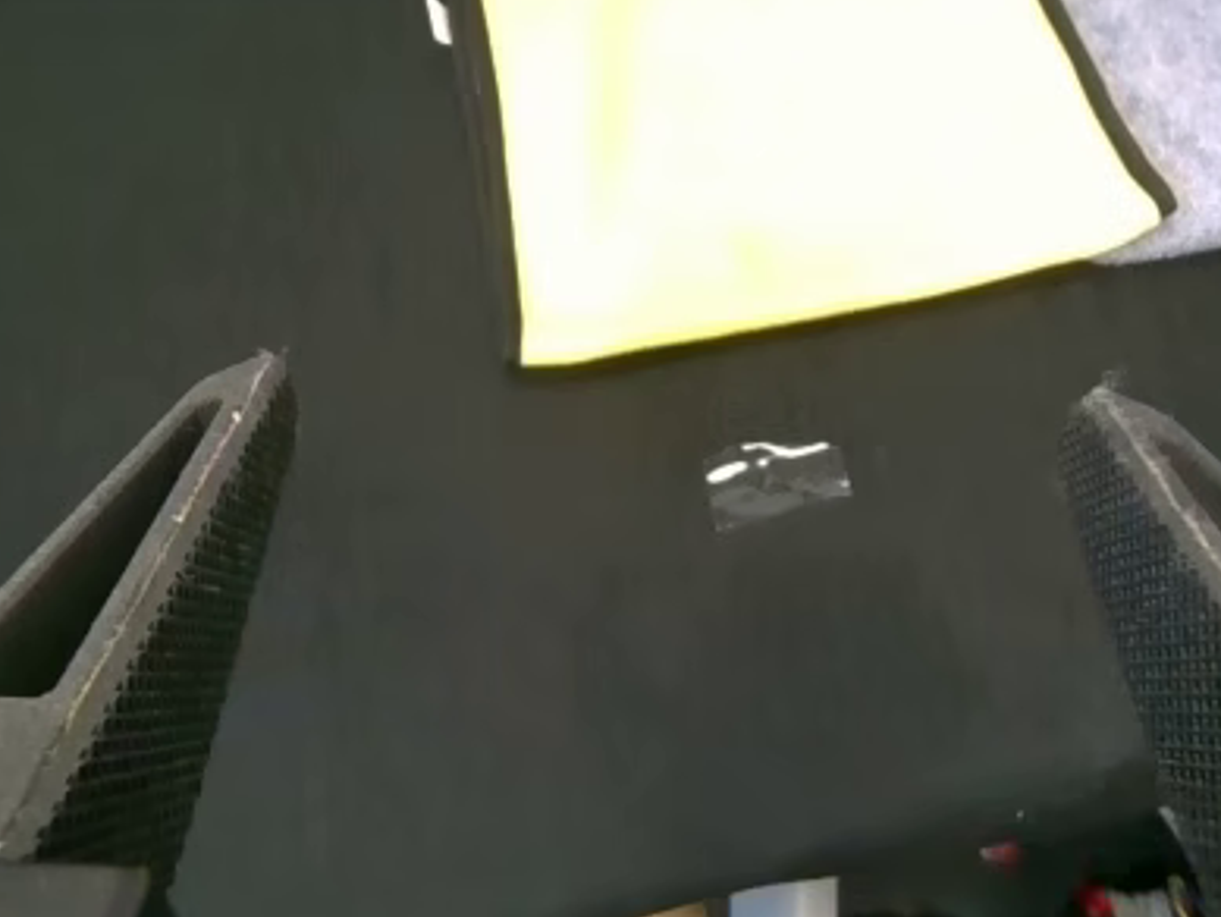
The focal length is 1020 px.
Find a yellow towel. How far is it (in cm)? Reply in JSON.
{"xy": [808, 146], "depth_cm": 48.6}
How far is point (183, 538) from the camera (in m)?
0.09
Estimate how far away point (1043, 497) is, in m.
0.43
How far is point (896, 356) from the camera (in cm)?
45.5
